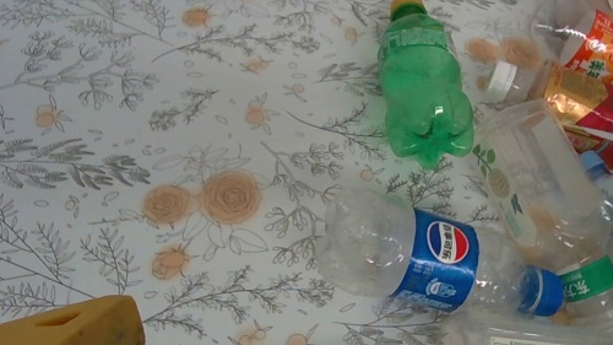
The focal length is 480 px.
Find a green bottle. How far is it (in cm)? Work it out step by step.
Position in the image: (430, 112)
Edge pixels: (382, 86), (460, 76)
Size in pixels = sqrt((460 - 382)^2 + (86 - 76)^2) = 79 px
True size ≈ 5.7 cm
Depth = focal length * true size / size in pixels = 480 * 5.7 / 79 = 34.6 cm
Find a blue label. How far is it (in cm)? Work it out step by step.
Position in the image: (439, 279)
Edge pixels: (428, 305), (451, 220)
Size in pixels = sqrt((451 - 428)^2 + (305 - 220)^2) = 88 px
True size ≈ 5.1 cm
Depth = focal length * true size / size in pixels = 480 * 5.1 / 88 = 27.8 cm
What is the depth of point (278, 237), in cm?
32.1
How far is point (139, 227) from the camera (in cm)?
30.5
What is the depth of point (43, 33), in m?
0.359
